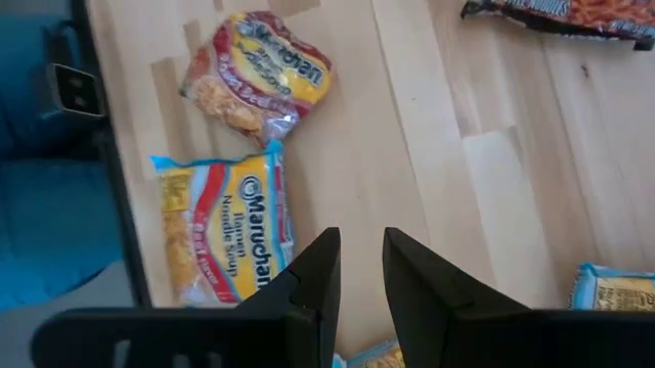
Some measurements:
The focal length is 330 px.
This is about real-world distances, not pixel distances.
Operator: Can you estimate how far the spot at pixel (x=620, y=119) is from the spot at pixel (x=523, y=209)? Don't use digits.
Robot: ten centimetres
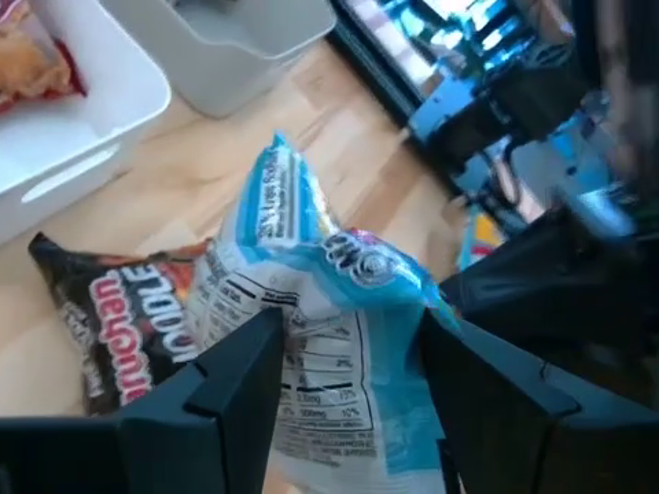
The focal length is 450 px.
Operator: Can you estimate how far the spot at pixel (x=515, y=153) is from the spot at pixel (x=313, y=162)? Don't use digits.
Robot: twenty-seven centimetres
